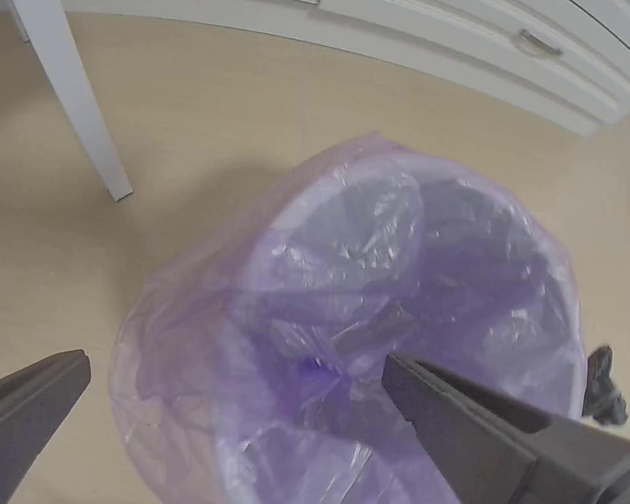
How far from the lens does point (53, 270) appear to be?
293 mm

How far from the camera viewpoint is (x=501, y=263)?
0.207 metres

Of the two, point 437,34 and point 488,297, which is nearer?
point 488,297

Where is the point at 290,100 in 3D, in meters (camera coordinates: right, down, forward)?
(-0.031, -0.226, 0.457)

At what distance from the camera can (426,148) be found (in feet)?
1.694

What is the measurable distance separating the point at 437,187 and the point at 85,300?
0.352 meters

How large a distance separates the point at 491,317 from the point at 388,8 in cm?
46.2

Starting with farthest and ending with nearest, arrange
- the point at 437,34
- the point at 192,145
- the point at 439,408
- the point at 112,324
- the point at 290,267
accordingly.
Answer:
the point at 437,34 > the point at 192,145 > the point at 112,324 > the point at 290,267 > the point at 439,408

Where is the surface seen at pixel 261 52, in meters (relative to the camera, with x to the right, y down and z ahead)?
(-0.076, -0.327, 0.468)

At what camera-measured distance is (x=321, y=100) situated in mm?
476

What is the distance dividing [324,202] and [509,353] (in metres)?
0.160

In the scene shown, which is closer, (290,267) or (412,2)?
(290,267)

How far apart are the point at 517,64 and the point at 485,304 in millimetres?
553

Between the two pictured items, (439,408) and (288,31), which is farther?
(288,31)

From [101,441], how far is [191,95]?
45.7cm

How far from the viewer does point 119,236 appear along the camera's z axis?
32.9 centimetres

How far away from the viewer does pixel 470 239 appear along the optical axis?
210 millimetres

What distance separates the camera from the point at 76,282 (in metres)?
0.301

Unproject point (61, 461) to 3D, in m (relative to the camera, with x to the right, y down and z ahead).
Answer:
(-0.249, 0.240, 0.252)

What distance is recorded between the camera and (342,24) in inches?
18.29

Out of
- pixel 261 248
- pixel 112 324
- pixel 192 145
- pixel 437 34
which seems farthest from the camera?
pixel 437 34

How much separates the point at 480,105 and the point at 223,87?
0.513m

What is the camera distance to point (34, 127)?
1.024 feet
